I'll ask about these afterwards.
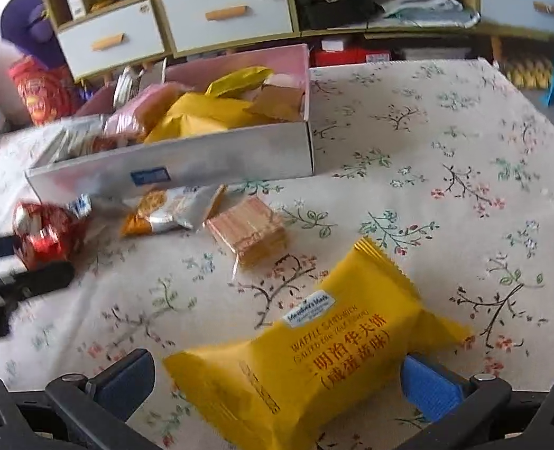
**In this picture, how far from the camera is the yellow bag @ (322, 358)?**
13.7 cm.

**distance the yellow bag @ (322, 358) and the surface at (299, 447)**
3.4 cm.

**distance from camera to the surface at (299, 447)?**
12.5 cm.

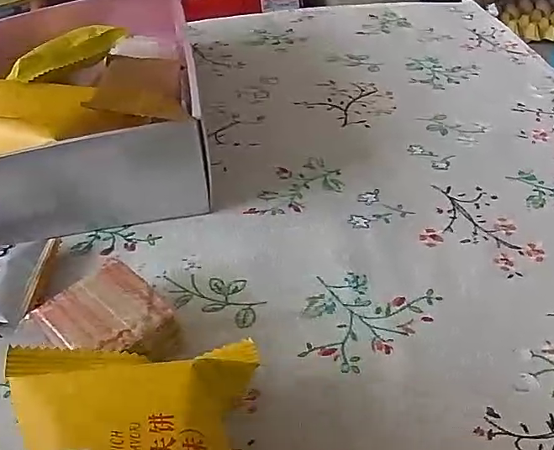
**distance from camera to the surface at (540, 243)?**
25.1 cm.

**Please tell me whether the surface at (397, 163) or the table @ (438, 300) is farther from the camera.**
The surface at (397, 163).

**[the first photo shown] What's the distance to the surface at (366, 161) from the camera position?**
29.9 cm.

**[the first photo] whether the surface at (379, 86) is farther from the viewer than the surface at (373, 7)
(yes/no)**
No.

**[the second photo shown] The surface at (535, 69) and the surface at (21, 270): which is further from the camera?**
The surface at (535, 69).

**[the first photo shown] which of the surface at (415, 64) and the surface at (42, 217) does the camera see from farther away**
The surface at (415, 64).

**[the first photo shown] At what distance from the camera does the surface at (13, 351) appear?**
21.8 cm.

